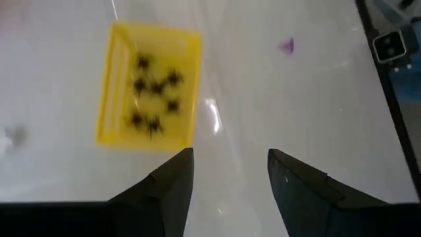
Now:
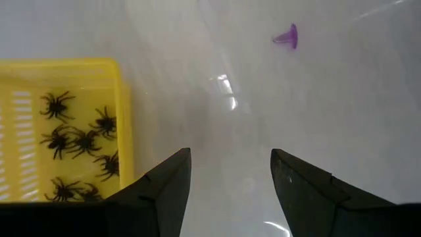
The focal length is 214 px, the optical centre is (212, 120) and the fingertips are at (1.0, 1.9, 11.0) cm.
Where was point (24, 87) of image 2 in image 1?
[128, 46]
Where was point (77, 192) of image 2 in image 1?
[146, 120]
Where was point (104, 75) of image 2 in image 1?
[185, 46]
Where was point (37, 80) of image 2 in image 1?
[135, 42]
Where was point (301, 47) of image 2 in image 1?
[295, 55]
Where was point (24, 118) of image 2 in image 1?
[124, 65]
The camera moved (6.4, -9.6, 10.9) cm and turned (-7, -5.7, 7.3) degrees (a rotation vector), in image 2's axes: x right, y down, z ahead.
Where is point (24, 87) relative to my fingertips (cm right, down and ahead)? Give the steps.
Same point in image 1: (128, 46)
Lens distortion: small
Without the rotation = (128, 46) rotated by (7, 5.7, -7.3) degrees = (138, 29)
Disparity in x = 138 - 24 = 114 px
Pixels from centre = 138 - 212 = -74 px
Depth = (focal length * move right - pixels from centre * move ahead) / disparity = (214 * 6.4 - (-74) * 10.9) / 114 = (1369.6 - (-806.6)) / 114 = 2176.2 / 114 = 19.1 cm
Right of the camera ~ -17.0 cm
Down from the camera ~ -3.0 cm
From the fingertips = (right, down, depth) - fingertips = (-17.0, -3.0, 19.1) - (1.0, 1.9, 11.0) = (-18.0, -4.9, 8.1) cm
Between the fingers? no
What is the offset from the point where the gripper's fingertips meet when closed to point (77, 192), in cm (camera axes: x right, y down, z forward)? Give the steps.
Same point in image 1: (146, 120)
Lens distortion: small
Without the rotation = (146, 120) rotated by (7, 5.7, -7.3) degrees = (167, 101)
Disparity in y = 101 - 192 = -91 px
Pixels from centre = 101 - 120 = -19 px
Depth = (focal length * move down - pixels from centre * move ahead) / disparity = (214 * (-9.6) - (-19) * 10.9) / (-91) = (-2054.4 - (-207.1)) / (-91) = -1847.3 / (-91) = 20.3 cm
Right of the camera ~ -13.0 cm
Down from the camera ~ 6.9 cm
From the fingertips = (right, down, depth) - fingertips = (-13.0, 6.9, 20.3) - (1.0, 1.9, 11.0) = (-14.0, 5.0, 9.3) cm
Between the fingers? no
